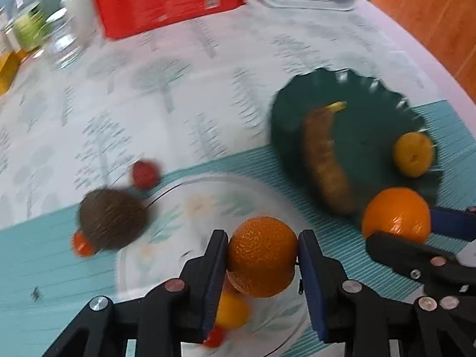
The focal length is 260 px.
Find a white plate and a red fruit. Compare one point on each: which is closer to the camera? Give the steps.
White plate: pixel (276, 340), depth ≈ 20.3 cm
Red fruit: pixel (145, 174), depth ≈ 24.4 cm
Comparison: 20.3 < 24.4
Answer: white plate
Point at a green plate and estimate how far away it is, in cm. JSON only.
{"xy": [361, 99], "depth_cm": 34.2}
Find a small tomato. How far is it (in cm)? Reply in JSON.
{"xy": [82, 245], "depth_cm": 20.2}
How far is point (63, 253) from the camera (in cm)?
21.3
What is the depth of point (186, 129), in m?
0.302
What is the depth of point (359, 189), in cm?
27.5
